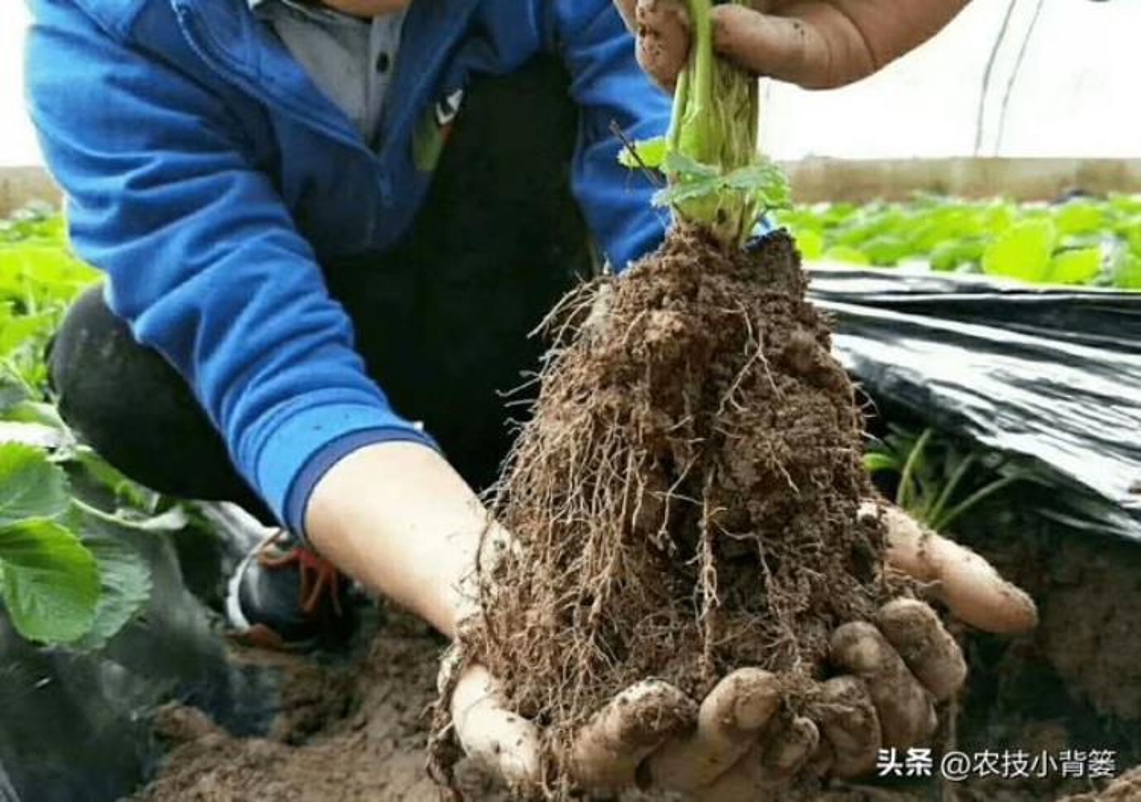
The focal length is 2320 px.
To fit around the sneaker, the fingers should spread 0.10 m.
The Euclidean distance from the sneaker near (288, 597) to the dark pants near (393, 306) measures 0.25 m.
